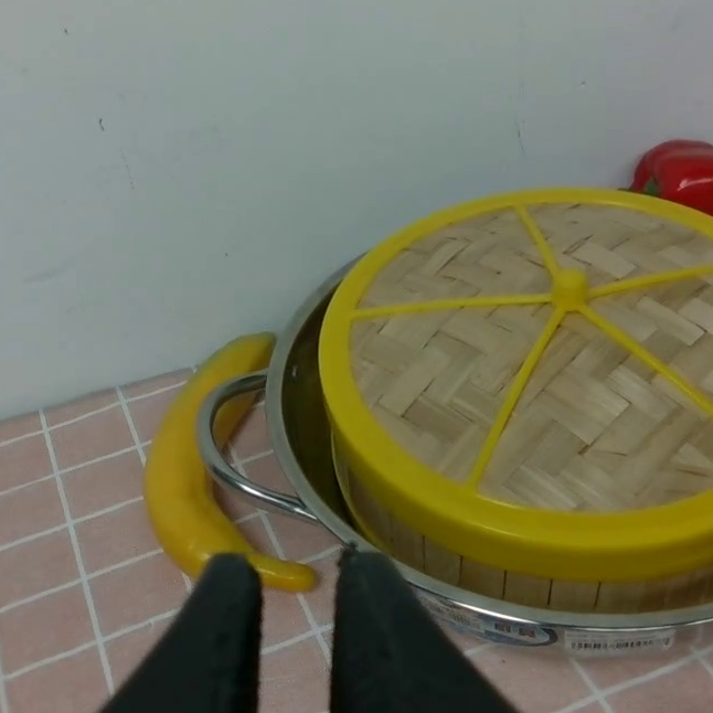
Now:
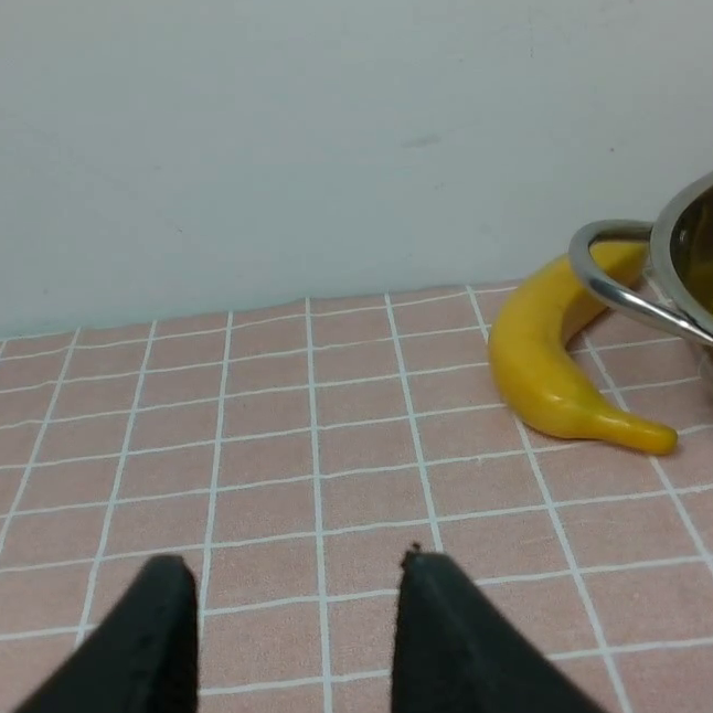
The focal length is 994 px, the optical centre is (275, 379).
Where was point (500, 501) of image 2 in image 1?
hidden
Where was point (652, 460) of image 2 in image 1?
[299, 597]
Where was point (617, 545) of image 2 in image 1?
[276, 705]
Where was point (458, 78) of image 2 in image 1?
[65, 220]
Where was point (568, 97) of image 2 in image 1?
[176, 220]
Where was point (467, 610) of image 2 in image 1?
on the gripper
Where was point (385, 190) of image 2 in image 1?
[16, 324]
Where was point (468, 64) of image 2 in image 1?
[72, 206]
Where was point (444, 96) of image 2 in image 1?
[55, 236]
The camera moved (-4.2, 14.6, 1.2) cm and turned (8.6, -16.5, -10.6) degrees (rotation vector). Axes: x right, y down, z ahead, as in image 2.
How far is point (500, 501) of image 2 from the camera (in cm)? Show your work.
In image 1: hidden, so can't triangulate
Depth by eye ~ 40.2 cm
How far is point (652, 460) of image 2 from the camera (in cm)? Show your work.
In image 1: (299, 597)
Lens distortion: small
Without the rotation = (299, 597) rotated by (-8.6, 16.5, 10.6) degrees = (542, 803)
Shift in y = 803 - 460 = 343 px
Pixels from centre = 803 - 379 = 424 px
Depth = (focal length * move down - pixels from centre * move ahead) / shift = (994 * 14.6 - 424 * 1.2) / 343 = (14512.4 - 508.8) / 343 = 14003.6 / 343 = 40.8 cm
